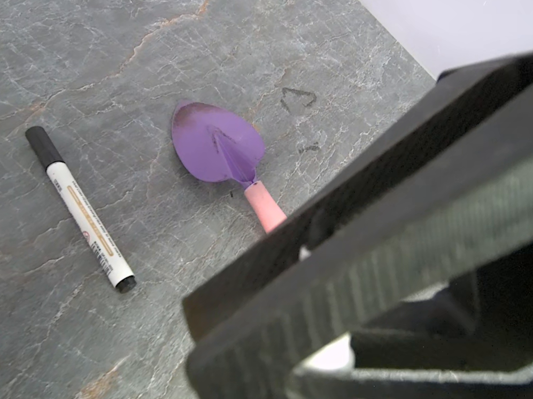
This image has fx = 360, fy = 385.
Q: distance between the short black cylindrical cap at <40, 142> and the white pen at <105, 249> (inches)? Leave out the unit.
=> 3.7
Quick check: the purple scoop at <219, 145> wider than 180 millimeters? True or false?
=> false
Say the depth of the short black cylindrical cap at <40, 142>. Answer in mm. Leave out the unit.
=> 266
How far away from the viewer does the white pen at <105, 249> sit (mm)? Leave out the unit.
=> 246
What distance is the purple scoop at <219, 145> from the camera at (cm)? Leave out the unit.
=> 30.3
